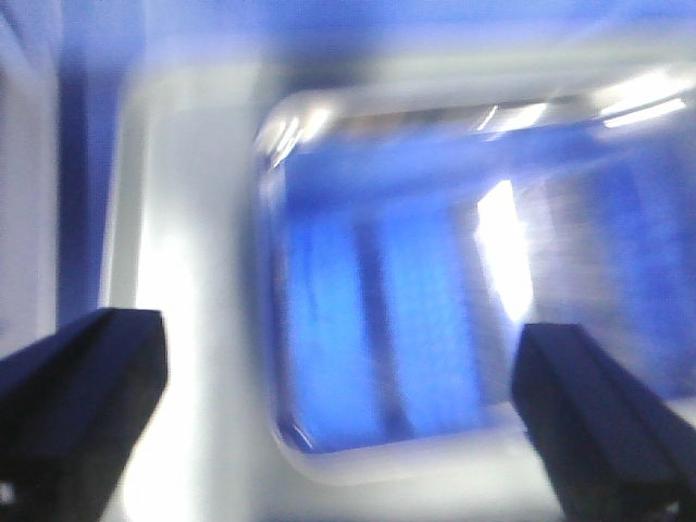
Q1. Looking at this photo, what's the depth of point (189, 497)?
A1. around 9.4 in

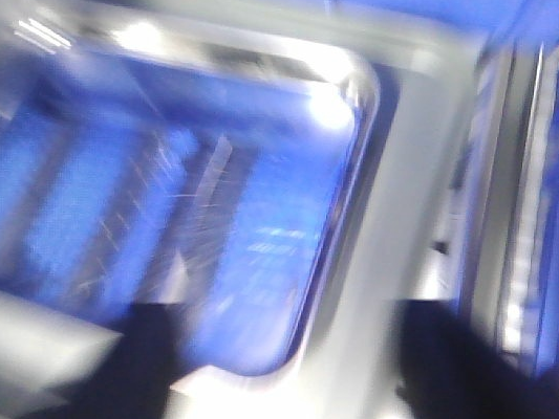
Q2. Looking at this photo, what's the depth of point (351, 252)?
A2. around 10.0 in

